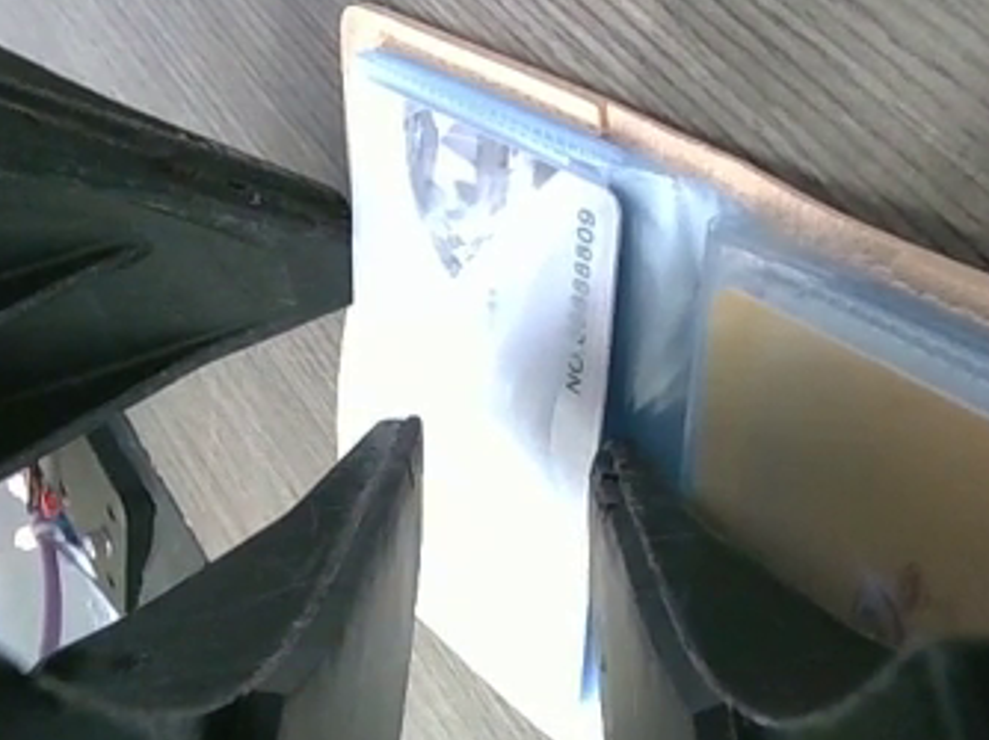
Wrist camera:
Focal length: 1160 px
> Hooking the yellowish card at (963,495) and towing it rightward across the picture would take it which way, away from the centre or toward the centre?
away from the centre
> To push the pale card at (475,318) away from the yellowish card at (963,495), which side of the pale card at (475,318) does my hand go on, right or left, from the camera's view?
right
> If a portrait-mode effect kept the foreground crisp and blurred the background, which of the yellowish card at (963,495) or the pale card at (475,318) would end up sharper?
the yellowish card
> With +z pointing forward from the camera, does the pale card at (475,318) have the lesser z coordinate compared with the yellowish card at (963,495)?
no
